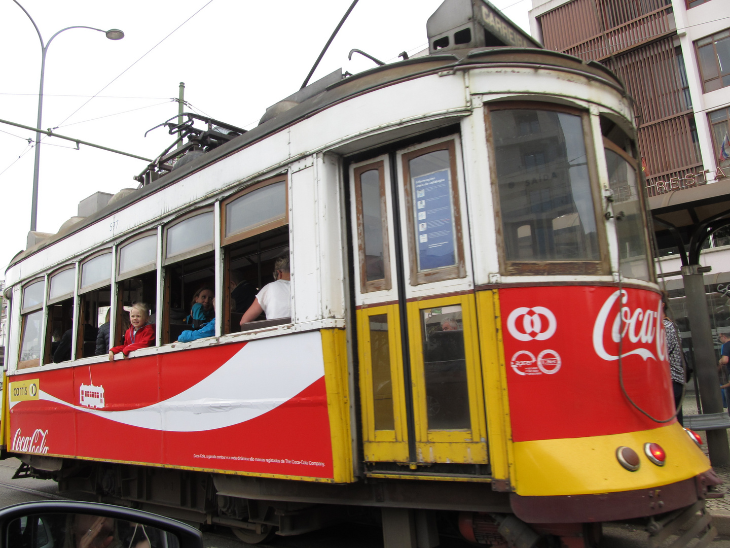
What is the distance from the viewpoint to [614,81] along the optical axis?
374cm

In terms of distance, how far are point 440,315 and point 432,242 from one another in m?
0.44

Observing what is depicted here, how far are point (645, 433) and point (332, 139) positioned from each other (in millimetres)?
2478

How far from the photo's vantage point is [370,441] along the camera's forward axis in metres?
3.46

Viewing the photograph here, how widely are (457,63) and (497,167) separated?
25.7 inches

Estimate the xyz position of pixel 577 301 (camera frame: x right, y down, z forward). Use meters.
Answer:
(1.13, 0.15, 3.09)

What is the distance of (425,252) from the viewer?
341cm

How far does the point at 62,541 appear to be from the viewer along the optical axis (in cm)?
162

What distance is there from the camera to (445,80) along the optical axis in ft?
11.0

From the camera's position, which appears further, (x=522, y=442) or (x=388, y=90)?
(x=388, y=90)

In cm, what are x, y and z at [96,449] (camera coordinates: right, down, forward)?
(-263, 172, 568)

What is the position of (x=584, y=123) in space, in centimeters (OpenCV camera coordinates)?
(130, -89, 344)

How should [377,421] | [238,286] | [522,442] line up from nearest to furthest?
[522,442]
[377,421]
[238,286]

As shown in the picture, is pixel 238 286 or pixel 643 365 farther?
pixel 238 286

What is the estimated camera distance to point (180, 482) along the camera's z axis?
5176mm

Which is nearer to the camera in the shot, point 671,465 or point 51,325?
point 671,465

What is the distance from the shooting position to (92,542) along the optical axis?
1.69m

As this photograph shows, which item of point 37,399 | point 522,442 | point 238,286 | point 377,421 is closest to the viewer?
point 522,442

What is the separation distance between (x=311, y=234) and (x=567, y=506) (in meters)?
2.11

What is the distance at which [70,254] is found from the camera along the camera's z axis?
21.5ft

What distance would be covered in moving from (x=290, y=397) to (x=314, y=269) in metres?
0.83

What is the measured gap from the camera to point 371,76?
3.65 meters

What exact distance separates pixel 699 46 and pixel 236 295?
59.2 ft
